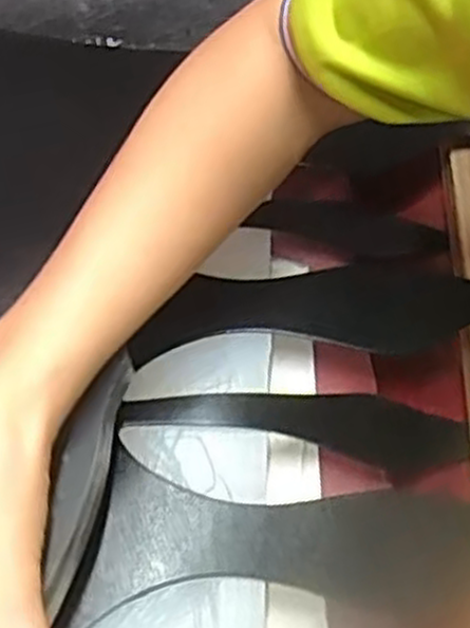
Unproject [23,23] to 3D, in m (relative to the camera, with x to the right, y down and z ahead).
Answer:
(-0.165, -0.224, 0.615)

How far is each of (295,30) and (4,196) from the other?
252mm

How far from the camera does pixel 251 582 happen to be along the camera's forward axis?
370 millimetres

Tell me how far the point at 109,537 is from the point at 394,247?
244mm

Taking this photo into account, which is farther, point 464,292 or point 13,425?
point 464,292

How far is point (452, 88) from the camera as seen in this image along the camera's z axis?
30.7 centimetres

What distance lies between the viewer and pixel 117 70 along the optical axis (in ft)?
1.785

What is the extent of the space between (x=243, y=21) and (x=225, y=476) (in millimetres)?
210

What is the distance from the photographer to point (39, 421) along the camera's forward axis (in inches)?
12.10

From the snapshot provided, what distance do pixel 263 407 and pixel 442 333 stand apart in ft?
0.342

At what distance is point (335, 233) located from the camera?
1.641ft

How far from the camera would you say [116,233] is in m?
0.329

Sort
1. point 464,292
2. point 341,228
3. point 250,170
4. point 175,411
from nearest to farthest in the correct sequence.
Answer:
point 250,170, point 175,411, point 464,292, point 341,228

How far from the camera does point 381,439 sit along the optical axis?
42.9cm

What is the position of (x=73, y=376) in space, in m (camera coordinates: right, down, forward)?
(-0.060, 0.022, 0.315)

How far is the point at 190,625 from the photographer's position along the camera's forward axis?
0.363 meters

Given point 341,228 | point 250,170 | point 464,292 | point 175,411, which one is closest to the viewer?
point 250,170

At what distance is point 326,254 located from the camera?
49.8 centimetres

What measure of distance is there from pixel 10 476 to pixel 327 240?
258mm

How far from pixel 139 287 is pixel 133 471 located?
10.0 cm

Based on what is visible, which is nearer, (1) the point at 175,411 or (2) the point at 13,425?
(2) the point at 13,425

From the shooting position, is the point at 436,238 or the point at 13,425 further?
the point at 436,238

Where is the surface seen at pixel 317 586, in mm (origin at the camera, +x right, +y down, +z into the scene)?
(36, 114, 374)
